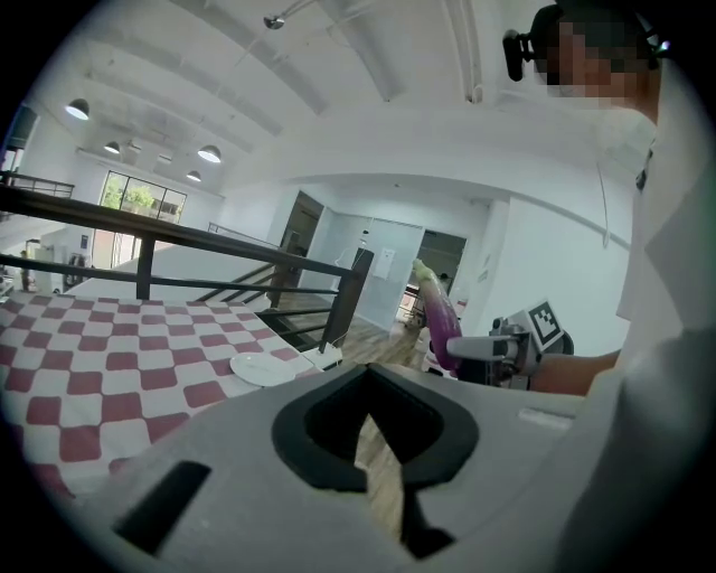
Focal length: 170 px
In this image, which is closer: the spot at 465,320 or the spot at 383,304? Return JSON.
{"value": "spot at 465,320"}

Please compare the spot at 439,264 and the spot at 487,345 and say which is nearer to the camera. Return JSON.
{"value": "spot at 487,345"}

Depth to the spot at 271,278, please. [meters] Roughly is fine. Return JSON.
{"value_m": 2.5}

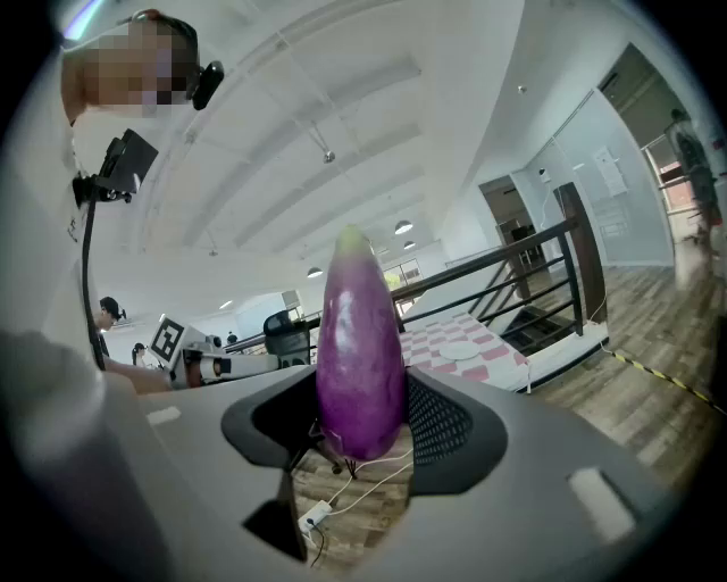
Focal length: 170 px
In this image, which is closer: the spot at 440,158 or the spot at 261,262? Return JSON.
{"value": "spot at 440,158"}

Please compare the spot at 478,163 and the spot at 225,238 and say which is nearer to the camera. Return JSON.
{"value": "spot at 478,163"}

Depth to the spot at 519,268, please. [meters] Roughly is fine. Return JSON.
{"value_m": 2.0}

